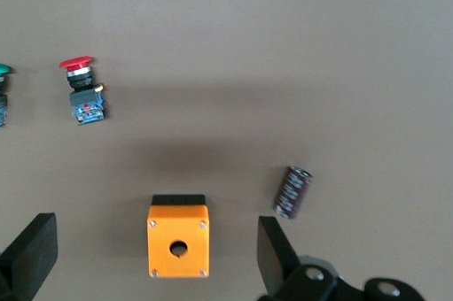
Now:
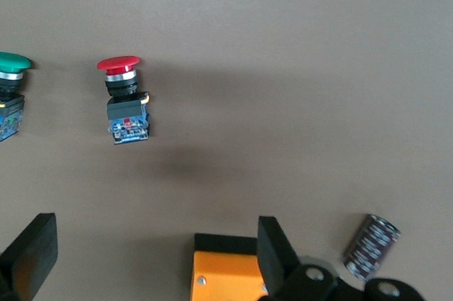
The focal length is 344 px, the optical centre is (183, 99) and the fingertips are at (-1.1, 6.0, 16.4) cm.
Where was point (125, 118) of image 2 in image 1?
[84, 104]
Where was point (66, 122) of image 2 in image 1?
[41, 112]
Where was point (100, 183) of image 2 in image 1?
[71, 158]
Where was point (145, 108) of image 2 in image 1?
[101, 96]
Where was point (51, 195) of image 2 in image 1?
[34, 171]
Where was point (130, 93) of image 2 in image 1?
[86, 84]
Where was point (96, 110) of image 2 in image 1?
[63, 100]
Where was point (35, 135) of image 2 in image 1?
[17, 125]
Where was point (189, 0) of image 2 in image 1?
[126, 10]
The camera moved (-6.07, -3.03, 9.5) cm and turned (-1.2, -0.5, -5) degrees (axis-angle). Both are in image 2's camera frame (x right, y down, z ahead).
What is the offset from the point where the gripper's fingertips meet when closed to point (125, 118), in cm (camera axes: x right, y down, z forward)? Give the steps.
Match in image 1: (84, 104)
Lens distortion: small
With the camera's turn undone = (84, 104) rotated by (1.2, 0.5, 5) degrees = (87, 88)
Disparity in x = 87 − 125 = -38 px
Pixels from centre = 87 − 183 = -96 px
Depth = (focal length × move right − pixels from centre × move ahead) ÷ disparity = (344 × (-6.07) − (-96) × 9.5) ÷ (-38) = (-2088.08 − (-912)) ÷ (-38) = -1176.08 ÷ (-38) = 30.9 cm
Right of the camera = (x − centre x) × depth ÷ focal length = (125 − 183) × 30.9 ÷ 344 = -5.2 cm
Down from the camera = (y − centre y) × depth ÷ focal length = (118 − 99) × 30.9 ÷ 344 = 1.7 cm
From the fingertips = (right, down, depth) − fingertips = (-5.2, 1.7, 30.9) − (-1.1, 6.0, 16.4) = (-4.1, -4.3, 14.5) cm
Between the fingers? no
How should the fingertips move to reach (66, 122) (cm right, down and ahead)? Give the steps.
Match in image 1: (41, 112)
Lens distortion: small
With the camera's turn undone = (41, 112) rotated by (1.2, 0.5, 5) degrees = (44, 93)
Disparity in y = 93 − 122 = -29 px
Pixels from centre = 93 − 99 = -6 px
Depth = (focal length × move down − pixels from centre × move ahead) ÷ disparity = (344 × (-3.03) − (-6) × 9.5) ÷ (-29) = (-1042.32 − (-57)) ÷ (-29) = -985.32 ÷ (-29) = 34.0 cm
Right of the camera = (x − centre x) × depth ÷ focal length = (66 − 183) × 34.0 ÷ 344 = -11.6 cm
Down from the camera = (y − centre y) × depth ÷ focal length = (122 − 99) × 34.0 ÷ 344 = 2.3 cm
From the fingertips = (right, down, depth) − fingertips = (-11.6, 2.3, 34.0) − (-1.1, 6.0, 16.4) = (-10.5, -3.7, 17.6) cm
Between the fingers? no
